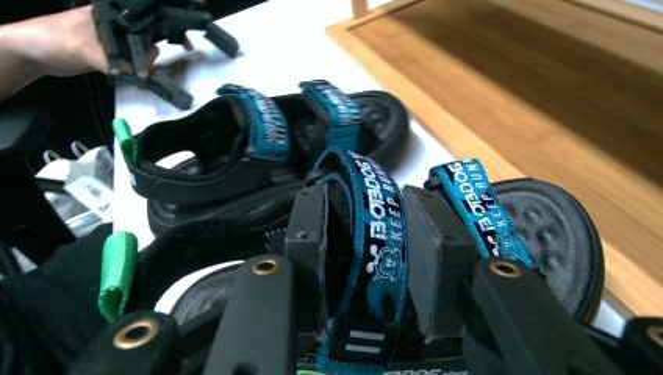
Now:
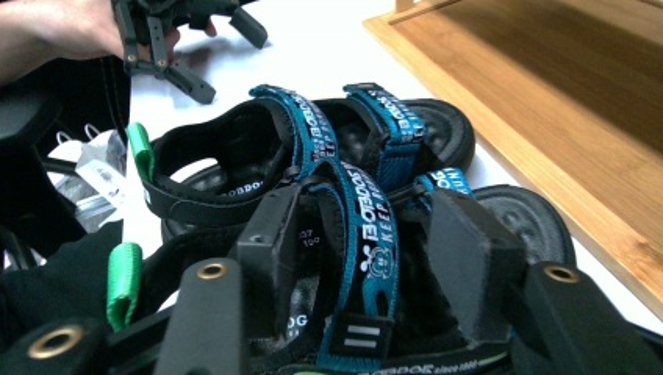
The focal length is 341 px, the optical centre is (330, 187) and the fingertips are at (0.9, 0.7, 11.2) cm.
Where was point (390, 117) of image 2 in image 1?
[330, 104]
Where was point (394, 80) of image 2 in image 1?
[349, 77]
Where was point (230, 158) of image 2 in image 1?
[205, 151]
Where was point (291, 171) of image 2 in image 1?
[249, 149]
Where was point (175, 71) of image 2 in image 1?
[155, 81]
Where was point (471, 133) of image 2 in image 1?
[405, 116]
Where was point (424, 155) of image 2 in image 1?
[366, 136]
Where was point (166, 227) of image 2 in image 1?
[151, 211]
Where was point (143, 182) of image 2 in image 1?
[129, 168]
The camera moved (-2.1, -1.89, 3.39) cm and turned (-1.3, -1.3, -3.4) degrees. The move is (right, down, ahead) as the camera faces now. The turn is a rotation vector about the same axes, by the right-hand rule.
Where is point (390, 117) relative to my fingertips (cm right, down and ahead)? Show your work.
In image 1: (330, 104)
Lens distortion: small
Corrected for the turn = (330, 104) rotated by (1.3, 1.3, 3.4) degrees = (343, 96)
Parallax in x = 343 - 390 = -47 px
Pixels from centre = 343 - 330 = 13 px
Depth = (focal length * move right - pixels from centre * move ahead) / parallax = (341 * (-2.1) - 13 * 3.39) / (-47) = (-716.1 - 44.07) / (-47) = -760.17 / (-47) = 16.2 cm
Right of the camera = (x - centre x) * depth / focal length = (390 - 330) * 16.2 / 341 = 2.9 cm
Down from the camera = (y - centre y) * depth / focal length = (117 - 187) * 16.2 / 341 = -3.3 cm
From the fingertips = (right, down, depth) - fingertips = (2.9, -3.3, 16.2) - (0.9, 0.7, 11.2) = (2.0, -4.0, 5.0) cm
Is that point where the fingertips would close? no
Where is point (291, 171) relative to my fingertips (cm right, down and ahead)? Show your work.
In image 1: (249, 149)
Lens distortion: small
Corrected for the turn = (249, 149) rotated by (1.3, 1.3, 3.4) degrees = (260, 137)
Parallax in y = 137 - 171 = -34 px
Pixels from centre = 137 - 187 = -50 px
Depth = (focal length * move down - pixels from centre * move ahead) / parallax = (341 * (-1.89) - (-50) * 3.39) / (-34) = (-644.49 - (-169.5)) / (-34) = -474.99 / (-34) = 14.0 cm
Right of the camera = (x - centre x) * depth / focal length = (291 - 330) * 14.0 / 341 = -1.6 cm
Down from the camera = (y - centre y) * depth / focal length = (171 - 187) * 14.0 / 341 = -0.7 cm
From the fingertips = (right, down, depth) - fingertips = (-1.6, -0.7, 14.0) - (0.9, 0.7, 11.2) = (-2.5, -1.4, 2.8) cm
Is that point where the fingertips would close? no
